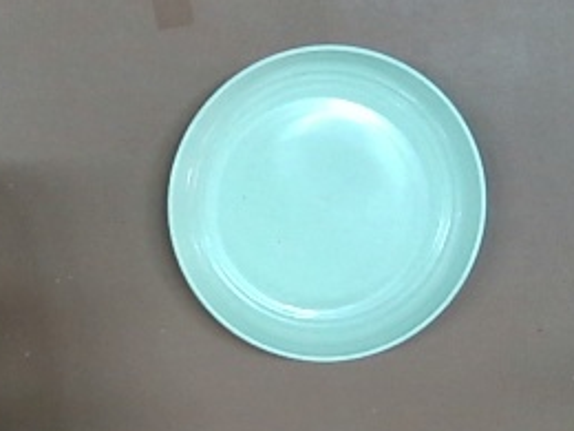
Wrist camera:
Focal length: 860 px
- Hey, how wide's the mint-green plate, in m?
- 0.199 meters
